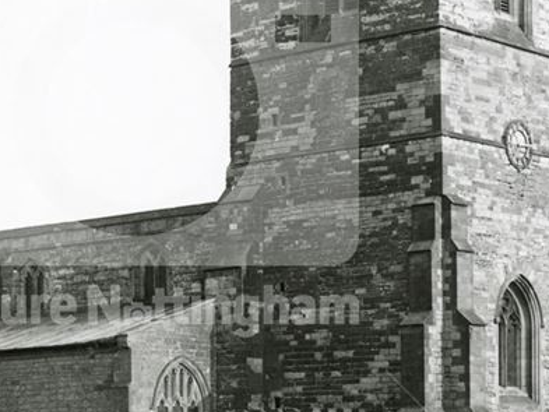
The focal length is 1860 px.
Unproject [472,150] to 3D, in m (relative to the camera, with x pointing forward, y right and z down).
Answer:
(37.64, 3.95, -1.12)

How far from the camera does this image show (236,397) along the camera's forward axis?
127ft

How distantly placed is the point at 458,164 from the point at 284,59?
15.6 feet

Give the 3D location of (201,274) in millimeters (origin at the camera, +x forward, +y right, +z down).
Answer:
(40262, -1566, 1475)

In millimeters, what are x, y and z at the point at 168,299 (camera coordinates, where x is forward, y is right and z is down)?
(40922, -2326, 2052)

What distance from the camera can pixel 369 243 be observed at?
3760 centimetres

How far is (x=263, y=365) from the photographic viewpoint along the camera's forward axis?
38.7m

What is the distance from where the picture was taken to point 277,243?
38.9m

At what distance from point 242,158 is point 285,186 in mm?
1386

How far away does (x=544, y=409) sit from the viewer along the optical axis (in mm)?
38491

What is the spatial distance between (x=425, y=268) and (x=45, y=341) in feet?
28.5

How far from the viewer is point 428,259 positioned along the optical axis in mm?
36280

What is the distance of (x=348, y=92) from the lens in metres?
38.3

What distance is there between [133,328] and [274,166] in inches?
185

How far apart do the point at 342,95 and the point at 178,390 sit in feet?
22.7

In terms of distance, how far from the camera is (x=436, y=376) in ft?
119

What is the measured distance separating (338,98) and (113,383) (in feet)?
24.3

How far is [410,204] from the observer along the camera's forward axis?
37.1 meters
